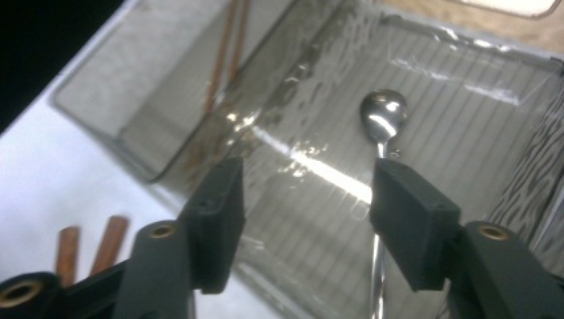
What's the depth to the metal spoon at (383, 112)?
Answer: Approximately 23.6 centimeters.
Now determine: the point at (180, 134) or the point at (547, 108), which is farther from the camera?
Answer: The point at (180, 134) sits farther back.
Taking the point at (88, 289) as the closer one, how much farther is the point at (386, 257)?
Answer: Approximately 14.4 centimeters.
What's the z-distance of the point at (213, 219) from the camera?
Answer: It's about 6.8 centimeters away.
